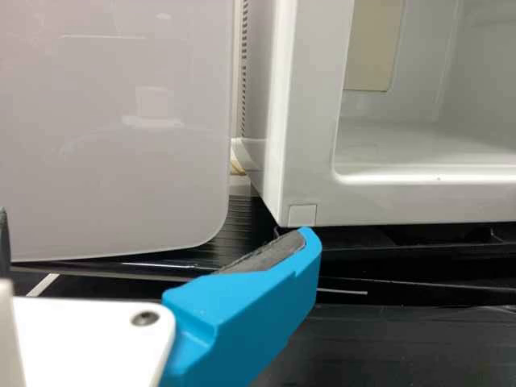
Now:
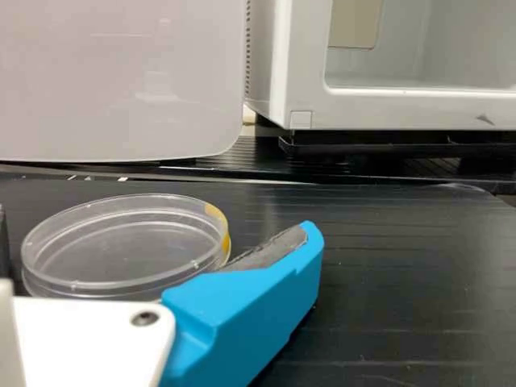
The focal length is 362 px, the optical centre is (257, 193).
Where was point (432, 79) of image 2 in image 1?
[454, 128]
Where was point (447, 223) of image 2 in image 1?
out of view
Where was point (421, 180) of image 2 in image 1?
[457, 289]
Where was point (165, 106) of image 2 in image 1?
[128, 192]
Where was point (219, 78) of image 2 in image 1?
[198, 158]
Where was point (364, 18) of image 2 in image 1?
[376, 59]
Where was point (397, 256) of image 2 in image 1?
out of view
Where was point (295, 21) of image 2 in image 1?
[295, 98]
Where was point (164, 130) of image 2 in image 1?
[127, 219]
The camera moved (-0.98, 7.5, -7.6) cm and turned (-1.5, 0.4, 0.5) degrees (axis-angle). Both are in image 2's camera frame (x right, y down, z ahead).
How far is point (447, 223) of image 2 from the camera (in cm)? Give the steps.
Match in image 1: out of view, so can't triangulate
Estimated depth ~ 24.7 cm
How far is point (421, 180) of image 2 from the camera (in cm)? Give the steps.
Match in image 1: (457, 289)
Lens distortion: small
Without the rotation = (457, 289) rotated by (1.5, -0.4, -0.5) degrees = (453, 277)
Shift in y = 277 - 180 = 97 px
Pixels from centre = 277 - 193 = 84 px
Depth = (focal length * move down - pixels from centre * move ahead) / shift = (362 * 7.5 - 84 * (-7.6)) / 97 = (2715 - (-638.4)) / 97 = 3353.4 / 97 = 34.6 cm
